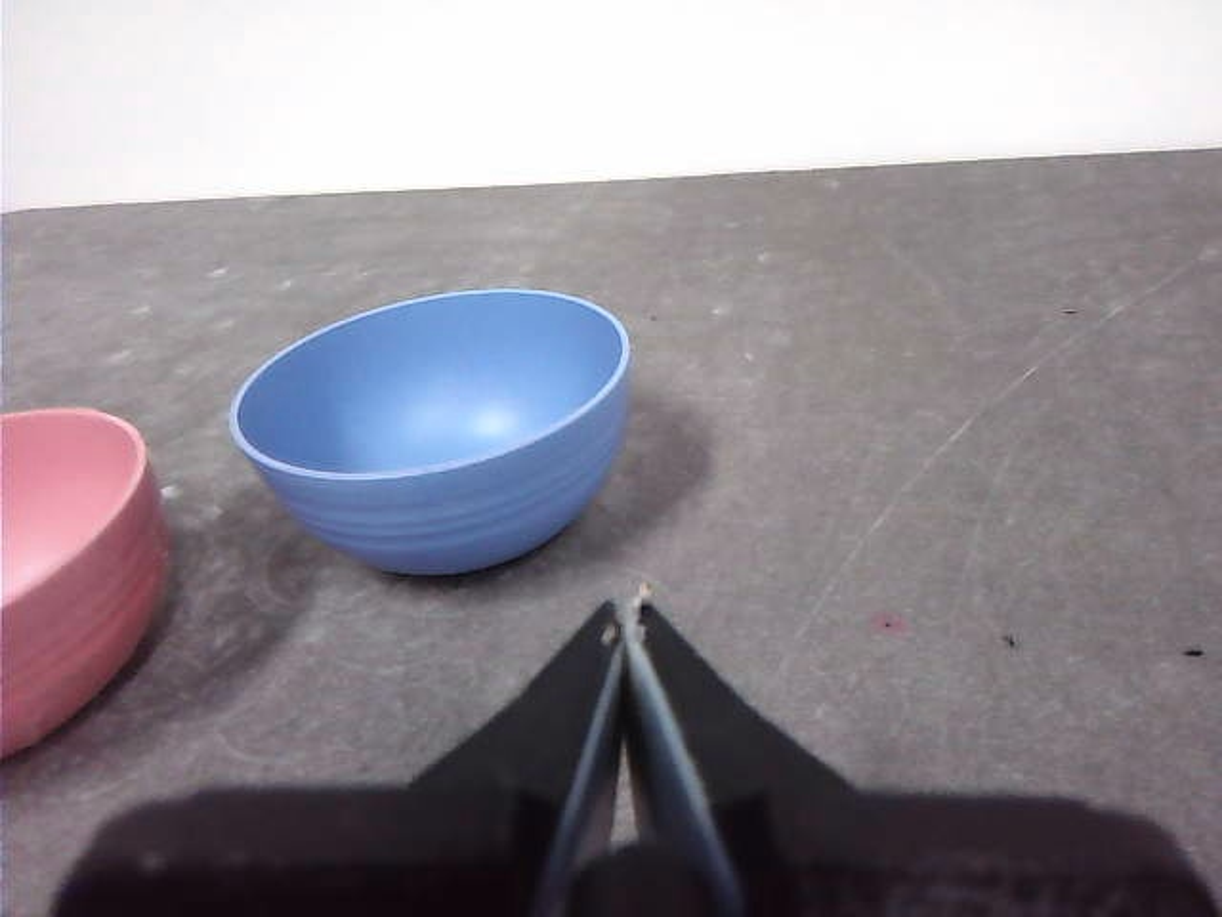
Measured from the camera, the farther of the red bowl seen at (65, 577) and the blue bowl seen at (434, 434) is the blue bowl.
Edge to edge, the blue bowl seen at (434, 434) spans 12 cm.
